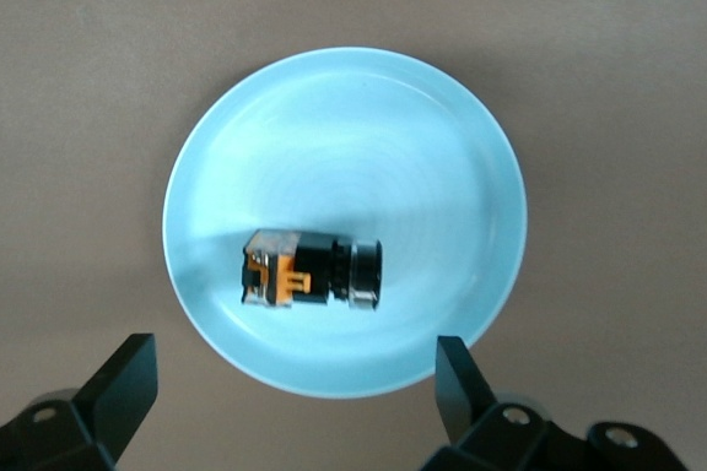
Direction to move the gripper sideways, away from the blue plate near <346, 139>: left.
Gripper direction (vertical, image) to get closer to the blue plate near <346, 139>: up.
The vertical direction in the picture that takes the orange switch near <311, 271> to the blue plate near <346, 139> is up.
